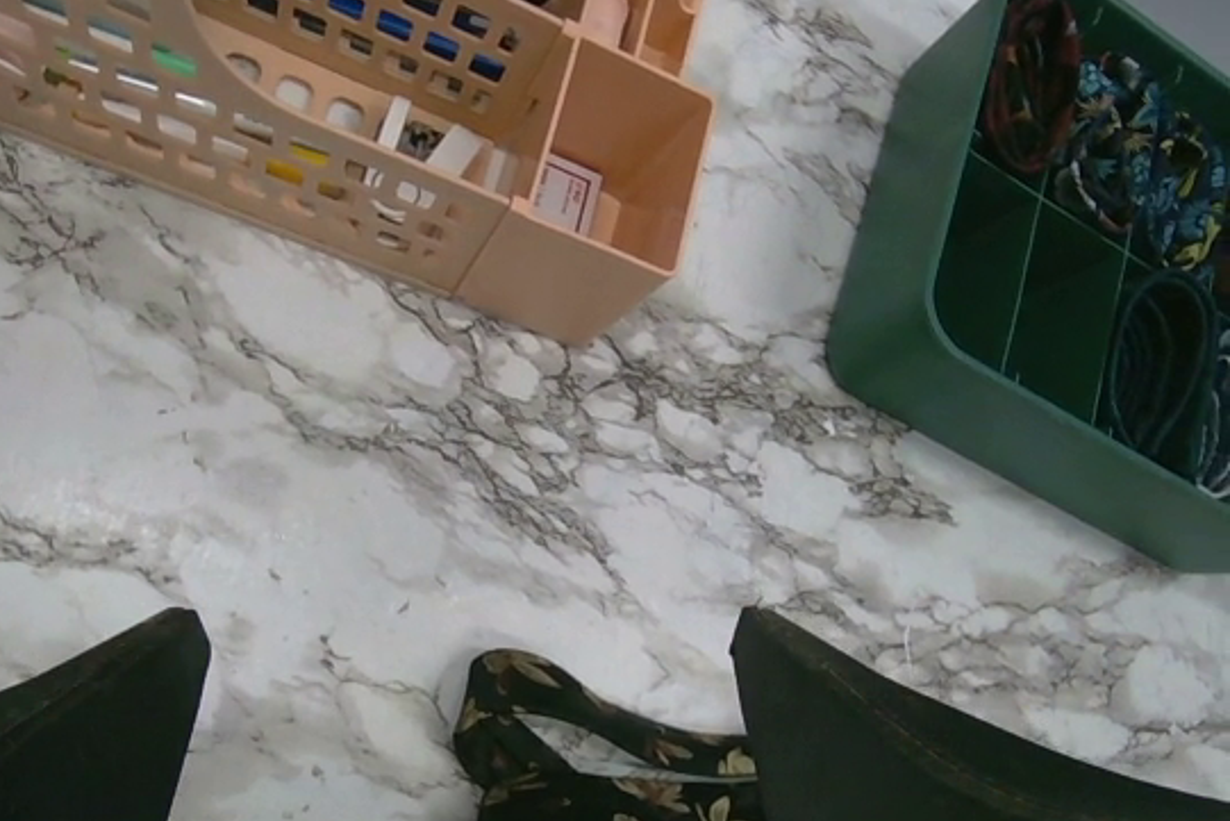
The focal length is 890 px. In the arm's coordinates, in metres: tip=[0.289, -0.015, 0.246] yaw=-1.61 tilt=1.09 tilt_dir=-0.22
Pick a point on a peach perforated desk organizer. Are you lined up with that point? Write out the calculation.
Peach perforated desk organizer: pixel (237, 94)
Going straight down, the gripper lands at: (312, 660)
Offset right in the picture: about -0.042 m
Offset up in the picture: about 0.186 m
Picture right, in the arm's axes = (cos(yaw), sin(yaw)) = (cos(-1.61), sin(-1.61)) = (-0.039, -0.999)
Picture up, in the arm's axes = (-sin(yaw), cos(yaw)) = (0.999, -0.039)
Move = offset right * picture right + offset up * picture up = -0.042 * (-0.039, -0.999) + 0.186 * (0.999, -0.039) = (0.187, 0.035) m
Target = tip + move = (0.289, -0.015) + (0.187, 0.035) = (0.476, 0.020) m
Distance to move = sqrt(0.187^2 + 0.035^2) = 0.190 m
Lined up (within 0.02 m)? 0.190 >= 0.02, so no
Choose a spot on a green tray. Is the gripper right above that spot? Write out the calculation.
Green tray: pixel (981, 294)
Going straight down, the gripper lands at: (312, 660)
Offset right in the picture: about 0.323 m
Offset up in the picture: about 0.184 m
Picture right, in the arm's axes = (cos(yaw), sin(yaw)) = (cos(-1.61), sin(-1.61)) = (-0.039, -0.999)
Picture up, in the arm's axes = (-sin(yaw), cos(yaw)) = (0.999, -0.039)
Move = offset right * picture right + offset up * picture up = 0.323 * (-0.039, -0.999) + 0.184 * (0.999, -0.039) = (0.171, -0.330) m
Target = tip + move = (0.289, -0.015) + (0.171, -0.330) = (0.460, -0.345) m
Distance to move = sqrt(0.171^2 + (-0.330)^2) = 0.372 m
Lined up (within 0.02 m)? 0.372 >= 0.02, so no
